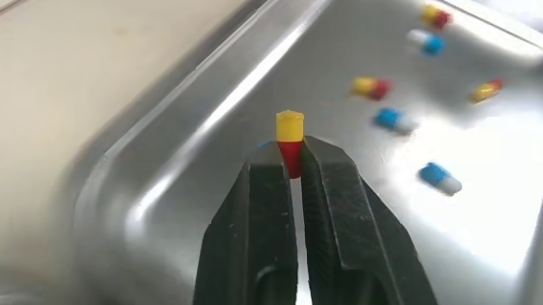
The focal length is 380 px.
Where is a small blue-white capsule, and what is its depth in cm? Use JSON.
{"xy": [434, 174], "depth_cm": 18.9}
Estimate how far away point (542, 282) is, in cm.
16.1
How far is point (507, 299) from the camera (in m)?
0.158
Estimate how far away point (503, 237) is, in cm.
17.5
